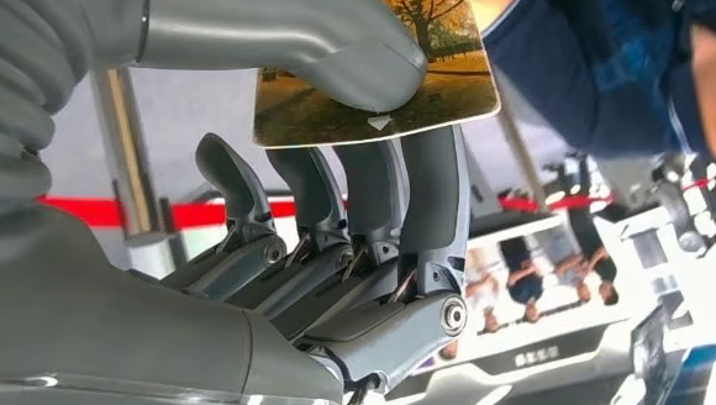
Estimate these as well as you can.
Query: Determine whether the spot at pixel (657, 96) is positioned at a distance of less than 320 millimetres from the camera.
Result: no
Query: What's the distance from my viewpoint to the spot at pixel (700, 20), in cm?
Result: About 52.6 centimetres.
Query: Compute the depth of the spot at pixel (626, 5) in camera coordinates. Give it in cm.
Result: I'd say 53.3 centimetres.
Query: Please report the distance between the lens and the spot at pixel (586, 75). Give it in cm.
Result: Looks like 53.0 centimetres.
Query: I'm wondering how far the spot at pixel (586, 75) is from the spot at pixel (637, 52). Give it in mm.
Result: 56 millimetres or so.
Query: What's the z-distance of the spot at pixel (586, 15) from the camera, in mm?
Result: I'd estimate 533 millimetres.
